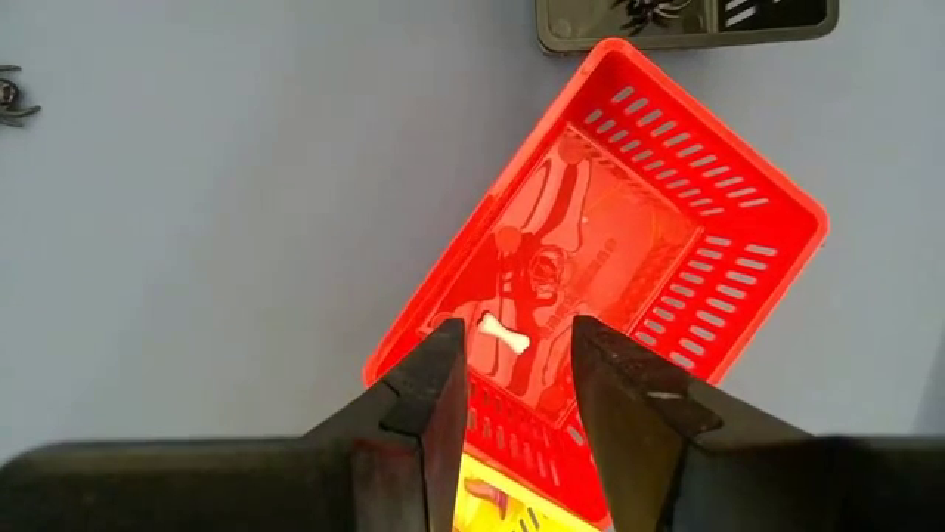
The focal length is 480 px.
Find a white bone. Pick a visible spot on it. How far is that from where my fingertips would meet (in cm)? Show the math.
Where the fingertips would meet: at (516, 346), depth ≈ 10.9 cm
White bone: at (507, 339), depth ≈ 22.5 cm
Forward = object depth - fingertip depth = 22.5 - 10.9 = 11.6 cm
Right of the fingertips ≈ 0.7 cm
Down from the fingertips ≈ 1.6 cm
Total distance = √(forward² + right² + down²) = √(11.6² + 0.7² + 1.6²) = 11.7 cm
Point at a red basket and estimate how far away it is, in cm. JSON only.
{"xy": [620, 235], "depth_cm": 22.9}
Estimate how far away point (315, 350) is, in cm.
22.3
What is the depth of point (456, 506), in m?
0.233
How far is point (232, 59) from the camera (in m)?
0.208
